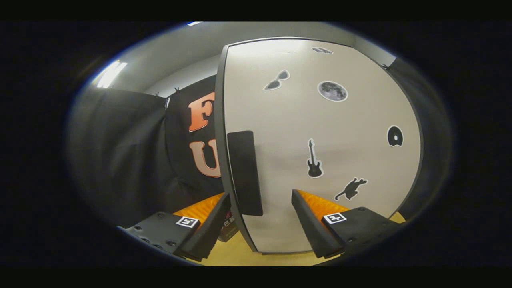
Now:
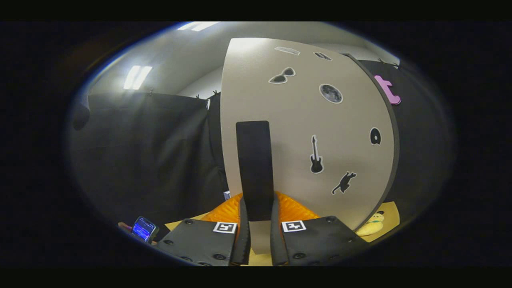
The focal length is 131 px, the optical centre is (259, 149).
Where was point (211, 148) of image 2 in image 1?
[167, 154]
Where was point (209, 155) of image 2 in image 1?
[165, 162]
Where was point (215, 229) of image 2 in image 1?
on the gripper
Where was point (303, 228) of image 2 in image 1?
on the gripper
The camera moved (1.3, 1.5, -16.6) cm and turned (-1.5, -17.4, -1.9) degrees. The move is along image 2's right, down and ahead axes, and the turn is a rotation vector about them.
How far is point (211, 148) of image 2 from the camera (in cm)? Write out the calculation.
Match in image 1: (167, 154)
Lens distortion: too large to triangulate
Depth ≈ 135.5 cm
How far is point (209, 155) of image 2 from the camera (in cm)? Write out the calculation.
Match in image 1: (165, 162)
Lens distortion: too large to triangulate
Depth ≈ 131.4 cm
